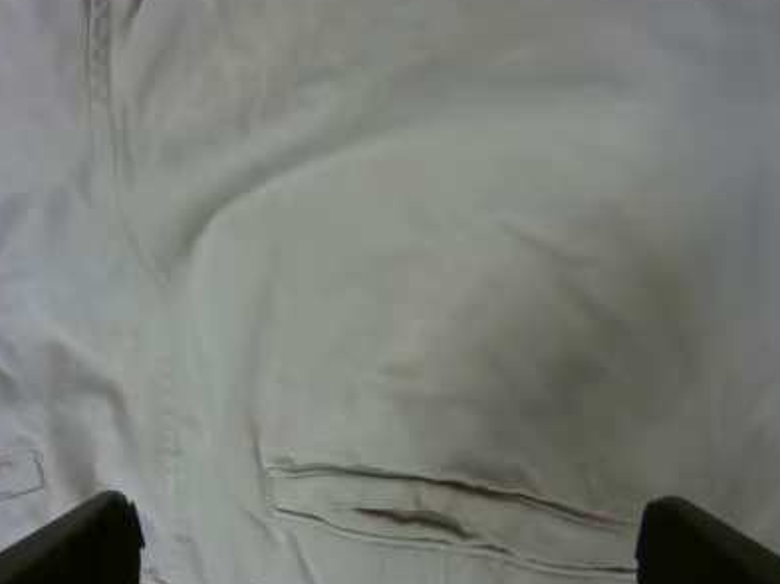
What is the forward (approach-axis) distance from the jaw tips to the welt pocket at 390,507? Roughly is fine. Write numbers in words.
fourteen centimetres
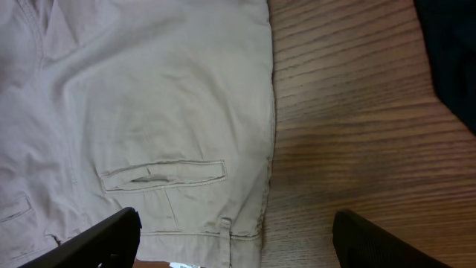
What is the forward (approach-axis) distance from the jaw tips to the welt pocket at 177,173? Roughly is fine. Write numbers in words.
sixteen centimetres
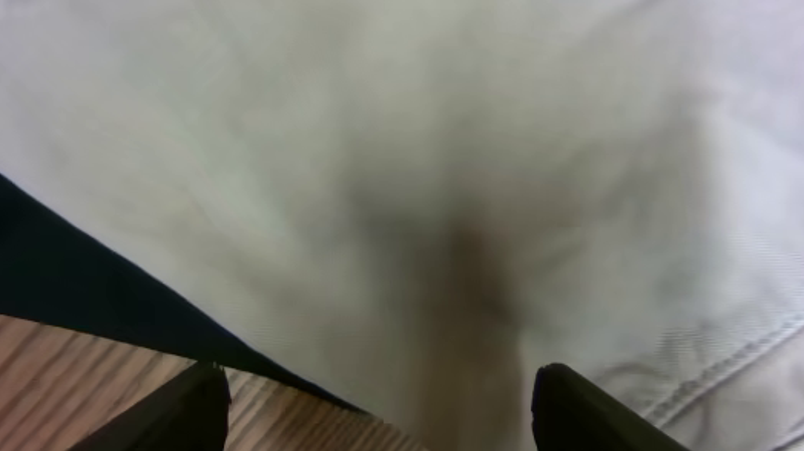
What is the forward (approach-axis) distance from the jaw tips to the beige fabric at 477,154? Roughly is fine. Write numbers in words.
six centimetres
